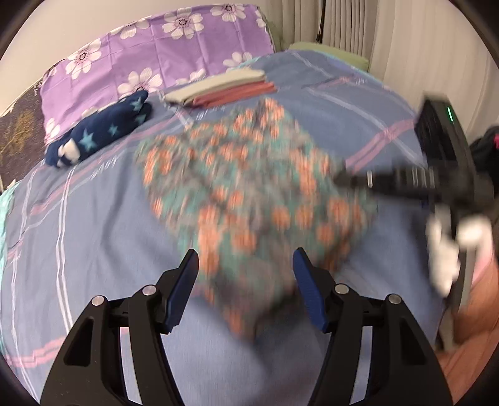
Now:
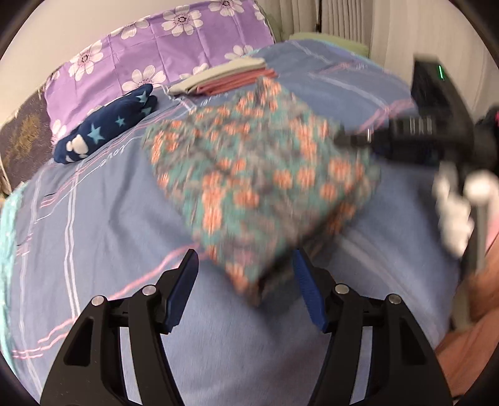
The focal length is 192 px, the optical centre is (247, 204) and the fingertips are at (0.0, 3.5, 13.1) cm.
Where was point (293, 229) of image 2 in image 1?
[290, 275]
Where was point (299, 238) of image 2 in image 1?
[295, 285]
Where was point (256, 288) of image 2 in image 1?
[251, 330]
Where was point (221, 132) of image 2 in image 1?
[217, 156]
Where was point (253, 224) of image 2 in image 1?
[250, 271]
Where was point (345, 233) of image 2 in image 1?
[339, 270]
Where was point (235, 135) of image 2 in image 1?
[233, 161]
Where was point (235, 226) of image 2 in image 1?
[232, 271]
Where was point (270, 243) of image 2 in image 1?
[267, 291]
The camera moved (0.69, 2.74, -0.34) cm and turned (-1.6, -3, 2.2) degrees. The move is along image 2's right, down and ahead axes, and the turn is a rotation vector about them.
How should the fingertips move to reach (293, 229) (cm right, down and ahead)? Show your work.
In image 1: (290, 275)
Lens distortion: too large to triangulate
Depth by eye ≈ 13.8 cm
Right of the camera = (x - centre x) · depth / focal length = (293 - 247) · 13.8 / 192 = 3.3 cm
Down from the camera = (y - centre y) · depth / focal length = (229 - 204) · 13.8 / 192 = 1.8 cm
From the fingertips = (right, down, depth) - fingertips = (3.3, 1.8, 13.8) - (0.0, 3.5, 13.1) = (3.3, -1.7, 0.7) cm
Between the fingers? maybe
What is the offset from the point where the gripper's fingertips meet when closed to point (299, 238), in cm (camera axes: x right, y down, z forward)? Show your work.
In image 1: (295, 285)
Lens distortion: too large to triangulate
Depth by eye ≈ 13.7 cm
Right of the camera = (x - centre x) · depth / focal length = (299 - 247) · 13.7 / 192 = 3.7 cm
Down from the camera = (y - centre y) · depth / focal length = (238 - 204) · 13.7 / 192 = 2.4 cm
From the fingertips = (right, down, depth) - fingertips = (3.7, 2.4, 13.7) - (0.0, 3.5, 13.1) = (3.7, -1.1, 0.6) cm
Between the fingers? maybe
